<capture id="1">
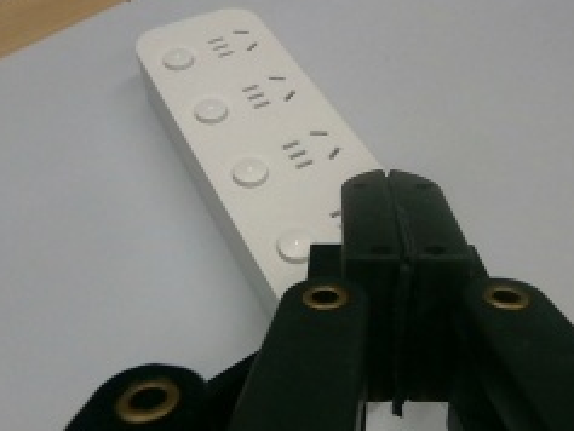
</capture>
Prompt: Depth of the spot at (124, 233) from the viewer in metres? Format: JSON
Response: {"result_m": 0.252}

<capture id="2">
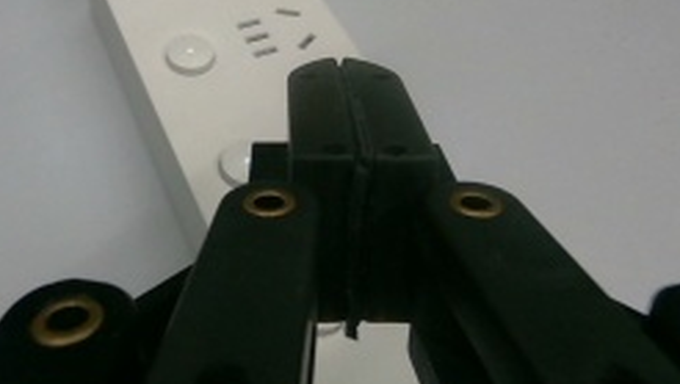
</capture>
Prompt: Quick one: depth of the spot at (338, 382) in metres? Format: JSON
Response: {"result_m": 0.140}

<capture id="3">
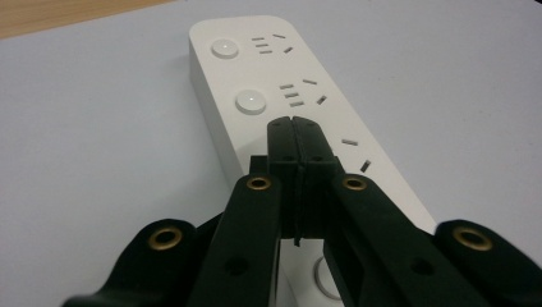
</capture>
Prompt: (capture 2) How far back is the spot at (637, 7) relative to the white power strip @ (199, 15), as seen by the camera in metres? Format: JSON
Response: {"result_m": 0.092}

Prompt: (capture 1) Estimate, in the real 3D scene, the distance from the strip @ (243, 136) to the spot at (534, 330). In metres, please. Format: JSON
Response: {"result_m": 0.189}

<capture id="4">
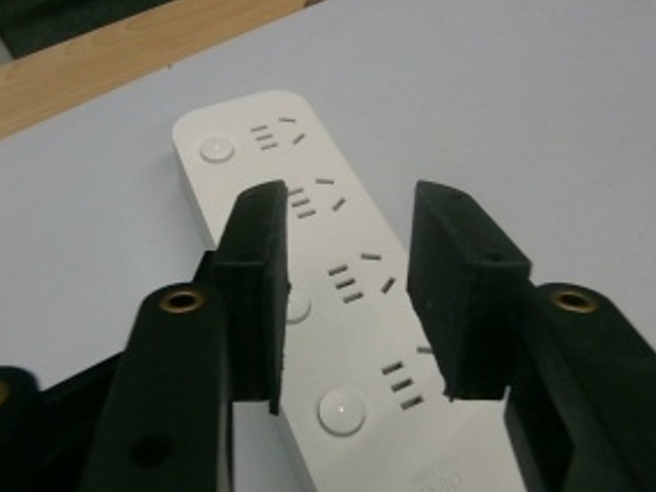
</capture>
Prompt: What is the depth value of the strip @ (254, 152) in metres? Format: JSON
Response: {"result_m": 0.224}

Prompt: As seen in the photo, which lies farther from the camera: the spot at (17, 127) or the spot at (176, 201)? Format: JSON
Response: {"result": "spot at (17, 127)"}

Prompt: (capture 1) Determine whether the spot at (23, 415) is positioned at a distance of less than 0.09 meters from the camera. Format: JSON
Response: {"result": false}

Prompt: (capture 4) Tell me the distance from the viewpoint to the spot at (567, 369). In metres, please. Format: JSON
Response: {"result_m": 0.064}

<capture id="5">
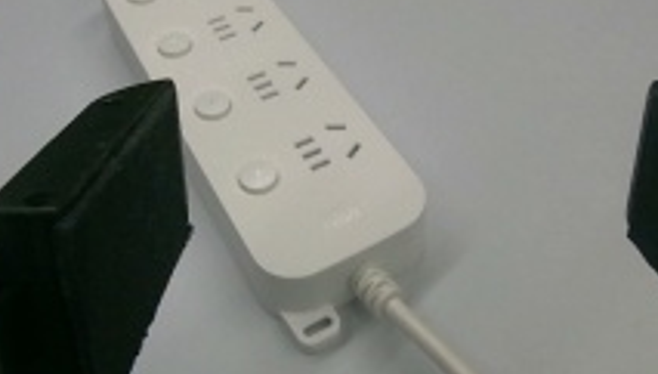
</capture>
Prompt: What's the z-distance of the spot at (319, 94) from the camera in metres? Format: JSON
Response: {"result_m": 0.274}

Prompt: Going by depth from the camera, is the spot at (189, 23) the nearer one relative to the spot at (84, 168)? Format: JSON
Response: {"result": false}

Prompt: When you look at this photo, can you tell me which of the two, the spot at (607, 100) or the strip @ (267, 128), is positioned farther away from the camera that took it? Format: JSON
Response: {"result": "spot at (607, 100)"}

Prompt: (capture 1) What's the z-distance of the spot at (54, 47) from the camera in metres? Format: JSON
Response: {"result_m": 0.337}

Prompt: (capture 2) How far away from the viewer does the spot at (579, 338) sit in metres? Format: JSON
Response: {"result_m": 0.059}

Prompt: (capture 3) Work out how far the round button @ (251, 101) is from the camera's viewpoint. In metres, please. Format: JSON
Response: {"result_m": 0.137}

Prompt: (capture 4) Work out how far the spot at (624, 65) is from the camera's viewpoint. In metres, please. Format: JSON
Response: {"result_m": 0.327}

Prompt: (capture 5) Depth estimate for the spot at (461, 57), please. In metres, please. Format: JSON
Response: {"result_m": 0.331}

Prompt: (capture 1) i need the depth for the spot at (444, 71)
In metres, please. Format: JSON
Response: {"result_m": 0.311}

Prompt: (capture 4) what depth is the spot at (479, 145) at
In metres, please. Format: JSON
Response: {"result_m": 0.279}

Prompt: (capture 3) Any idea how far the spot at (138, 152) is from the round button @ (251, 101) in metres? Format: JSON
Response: {"result_m": 0.067}

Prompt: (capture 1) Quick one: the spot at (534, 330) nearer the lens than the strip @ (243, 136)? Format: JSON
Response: {"result": true}

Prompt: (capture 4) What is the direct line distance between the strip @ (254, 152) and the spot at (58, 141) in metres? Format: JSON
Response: {"result_m": 0.118}

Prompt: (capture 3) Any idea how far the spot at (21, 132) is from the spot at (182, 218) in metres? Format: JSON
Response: {"result_m": 0.101}

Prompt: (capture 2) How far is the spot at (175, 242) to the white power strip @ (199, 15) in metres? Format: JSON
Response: {"result_m": 0.073}

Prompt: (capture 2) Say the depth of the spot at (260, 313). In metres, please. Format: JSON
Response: {"result_m": 0.061}

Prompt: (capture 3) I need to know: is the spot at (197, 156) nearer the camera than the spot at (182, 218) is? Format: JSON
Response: {"result": false}

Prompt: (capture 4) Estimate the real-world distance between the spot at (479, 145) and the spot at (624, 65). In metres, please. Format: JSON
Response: {"result_m": 0.134}

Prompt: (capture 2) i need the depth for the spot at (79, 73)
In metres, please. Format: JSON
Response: {"result_m": 0.206}

